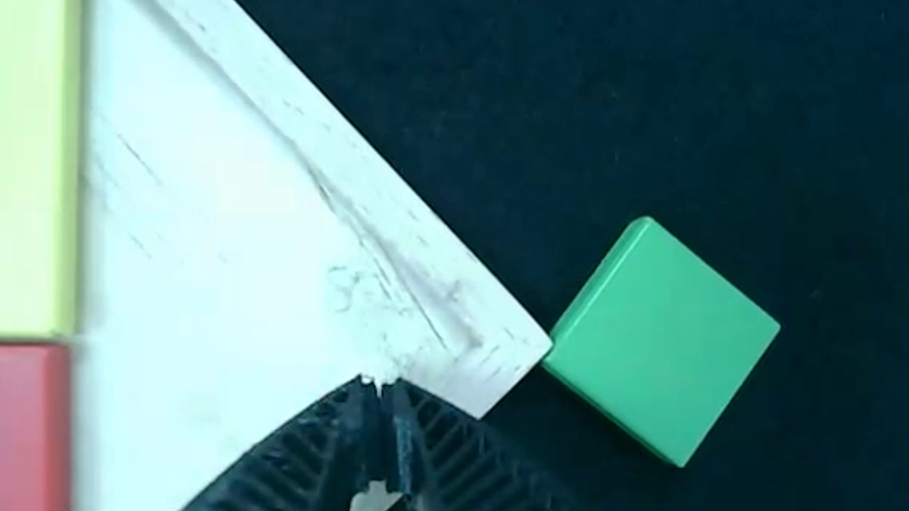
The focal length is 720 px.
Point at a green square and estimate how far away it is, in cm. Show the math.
Position in the image: (665, 339)
Edges: (585, 285), (733, 396)
Apparent span = √((733 - 585)² + (396 - 285)²) = 185 px
Actual span ≈ 3.7 cm
Distance = focal length × actual span / apparent span = 720 × 3.7 / 185 = 14.4 cm
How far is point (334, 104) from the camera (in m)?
0.14
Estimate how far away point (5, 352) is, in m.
0.13
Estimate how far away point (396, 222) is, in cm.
13.7
